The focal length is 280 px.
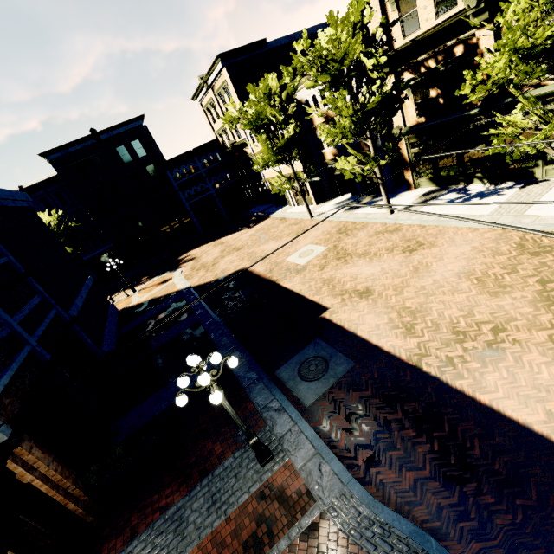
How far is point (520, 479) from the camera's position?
4992mm

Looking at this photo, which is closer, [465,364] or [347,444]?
[347,444]

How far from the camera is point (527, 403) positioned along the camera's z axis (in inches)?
233

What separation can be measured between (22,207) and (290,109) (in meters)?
20.3

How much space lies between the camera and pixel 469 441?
5.76 meters

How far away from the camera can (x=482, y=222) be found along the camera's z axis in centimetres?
307

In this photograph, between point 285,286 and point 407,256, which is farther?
point 285,286

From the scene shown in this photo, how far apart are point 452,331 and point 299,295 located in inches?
266

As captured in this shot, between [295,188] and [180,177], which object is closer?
[295,188]

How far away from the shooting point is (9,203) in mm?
15719

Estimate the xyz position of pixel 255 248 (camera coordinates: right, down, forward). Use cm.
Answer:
(-175, -239, 2286)

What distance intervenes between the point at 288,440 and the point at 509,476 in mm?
4566

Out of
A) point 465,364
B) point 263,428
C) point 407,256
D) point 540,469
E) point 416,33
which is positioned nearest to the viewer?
point 540,469

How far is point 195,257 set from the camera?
93.5 ft

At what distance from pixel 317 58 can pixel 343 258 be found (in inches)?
377

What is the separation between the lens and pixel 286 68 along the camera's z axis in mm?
13359

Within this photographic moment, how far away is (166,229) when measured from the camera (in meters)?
36.4

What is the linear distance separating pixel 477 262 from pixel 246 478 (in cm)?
1049

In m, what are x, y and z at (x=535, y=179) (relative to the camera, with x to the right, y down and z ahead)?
(12.40, -4.67, 13.29)

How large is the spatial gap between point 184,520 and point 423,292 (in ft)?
32.4

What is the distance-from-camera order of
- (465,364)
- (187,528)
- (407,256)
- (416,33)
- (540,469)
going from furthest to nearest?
1. (416,33)
2. (407,256)
3. (465,364)
4. (187,528)
5. (540,469)

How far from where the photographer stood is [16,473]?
253 inches

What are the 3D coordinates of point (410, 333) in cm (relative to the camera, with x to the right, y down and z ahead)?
(424, 180, 878)
